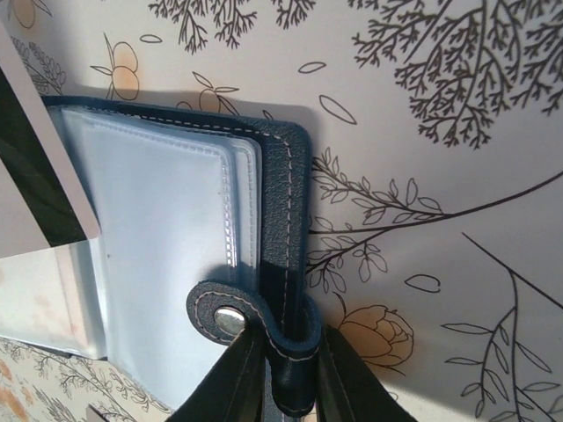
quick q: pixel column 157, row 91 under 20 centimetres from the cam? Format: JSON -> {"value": true}
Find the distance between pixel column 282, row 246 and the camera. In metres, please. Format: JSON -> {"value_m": 0.086}
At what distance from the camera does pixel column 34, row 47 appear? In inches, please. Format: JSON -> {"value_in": 4.7}
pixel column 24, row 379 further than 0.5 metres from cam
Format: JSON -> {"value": false}
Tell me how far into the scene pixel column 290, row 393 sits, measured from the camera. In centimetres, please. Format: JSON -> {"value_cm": 8.4}
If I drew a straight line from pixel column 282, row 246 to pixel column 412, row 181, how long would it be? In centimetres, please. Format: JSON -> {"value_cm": 3.2}
